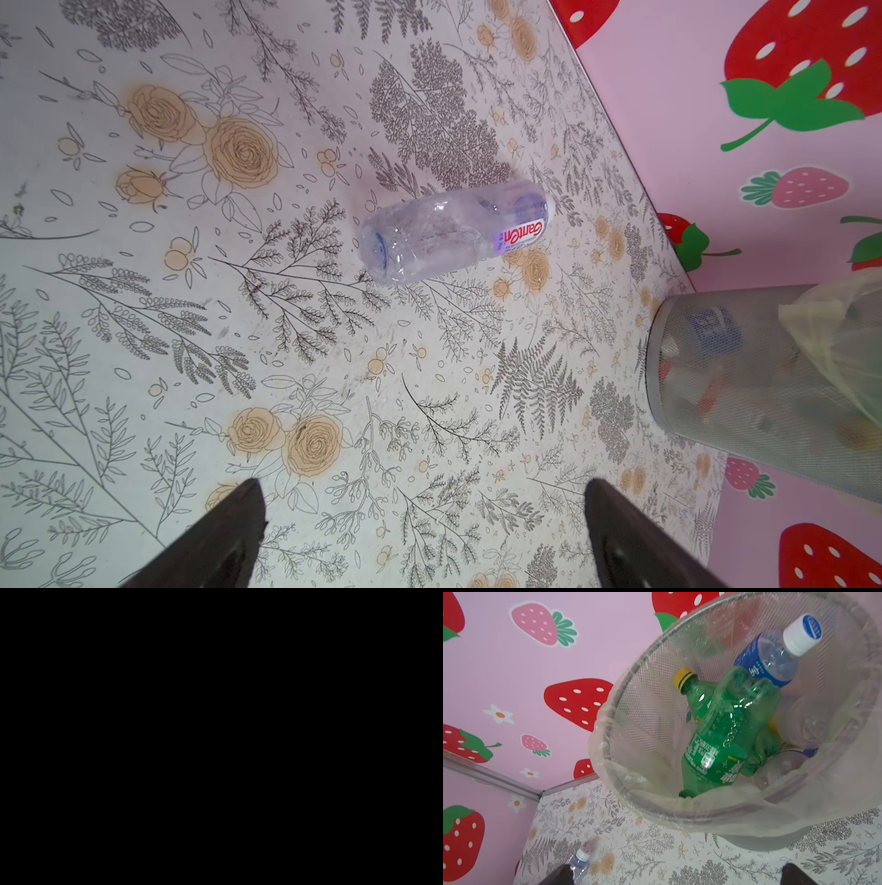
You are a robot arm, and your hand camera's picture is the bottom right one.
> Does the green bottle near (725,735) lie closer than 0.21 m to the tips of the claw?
Yes
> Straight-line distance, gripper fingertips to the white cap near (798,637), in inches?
8.9 in
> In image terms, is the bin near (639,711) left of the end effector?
Yes
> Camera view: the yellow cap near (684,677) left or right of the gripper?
Right
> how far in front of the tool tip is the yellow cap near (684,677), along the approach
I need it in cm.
24.4 cm
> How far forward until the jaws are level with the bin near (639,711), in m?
0.242 m
